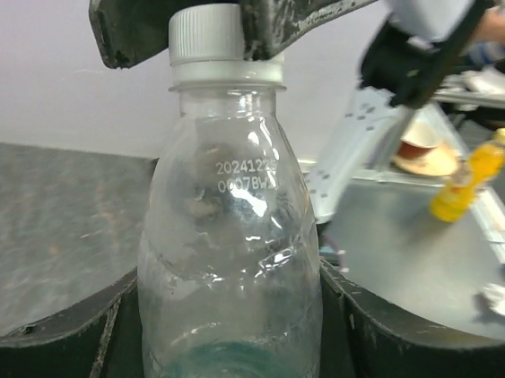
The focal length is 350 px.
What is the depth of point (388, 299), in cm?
62.3
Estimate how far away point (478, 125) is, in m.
1.480
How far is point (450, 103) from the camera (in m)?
1.249
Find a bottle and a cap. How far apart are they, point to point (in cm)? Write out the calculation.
Bottle: pixel (474, 174), depth ≈ 68.4 cm
Cap: pixel (205, 32), depth ≈ 7.9 cm
Gap in the image plane ≈ 47.6 cm
Depth gap = 68.4 − 7.9 = 60.5 cm
Distance = √(gap in the image plane² + depth gap²) = √(47.6² + 60.5²) = 77.0 cm
